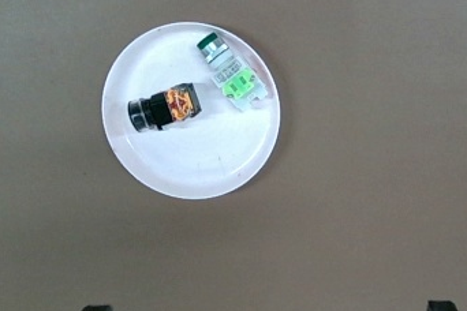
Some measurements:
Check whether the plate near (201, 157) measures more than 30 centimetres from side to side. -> nope
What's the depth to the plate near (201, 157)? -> ~56.9 centimetres
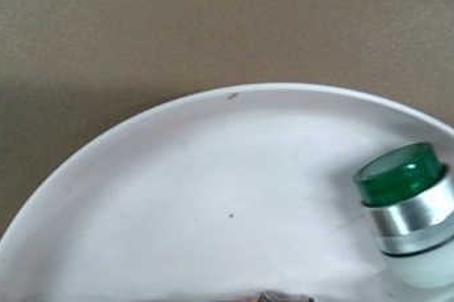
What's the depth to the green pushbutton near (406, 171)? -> ~13.1 centimetres
